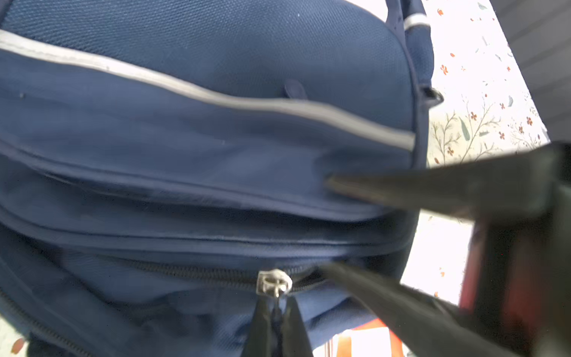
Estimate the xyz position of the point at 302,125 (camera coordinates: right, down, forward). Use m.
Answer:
(0.008, -0.026, 0.133)

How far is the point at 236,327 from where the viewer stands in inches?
4.60

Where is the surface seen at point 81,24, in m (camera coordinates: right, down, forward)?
(-0.097, -0.069, 0.113)

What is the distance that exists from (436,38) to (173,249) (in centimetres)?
46.8

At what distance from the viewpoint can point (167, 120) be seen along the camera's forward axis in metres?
0.12

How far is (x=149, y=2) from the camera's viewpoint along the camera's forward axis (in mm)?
130

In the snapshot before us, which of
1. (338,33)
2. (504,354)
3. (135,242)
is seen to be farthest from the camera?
(338,33)

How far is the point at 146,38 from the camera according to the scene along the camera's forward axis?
12.5cm

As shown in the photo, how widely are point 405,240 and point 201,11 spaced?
16.0cm

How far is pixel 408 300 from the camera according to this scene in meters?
0.10

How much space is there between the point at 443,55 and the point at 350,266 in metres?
0.41

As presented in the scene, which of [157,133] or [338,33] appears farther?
[338,33]

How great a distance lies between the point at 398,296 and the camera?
98 mm

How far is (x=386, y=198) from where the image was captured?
0.351 ft

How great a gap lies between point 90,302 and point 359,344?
0.22 meters

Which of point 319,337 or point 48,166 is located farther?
point 319,337

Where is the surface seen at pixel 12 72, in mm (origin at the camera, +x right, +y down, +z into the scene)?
(-114, -41, 99)

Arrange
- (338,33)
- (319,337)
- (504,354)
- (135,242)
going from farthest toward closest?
(338,33)
(319,337)
(135,242)
(504,354)

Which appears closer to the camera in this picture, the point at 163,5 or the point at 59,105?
the point at 59,105

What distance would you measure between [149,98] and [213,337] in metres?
0.11

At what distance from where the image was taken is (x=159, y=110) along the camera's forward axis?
11.6cm

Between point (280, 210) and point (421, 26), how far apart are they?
0.21 metres

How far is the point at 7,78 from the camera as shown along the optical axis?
0.10 metres
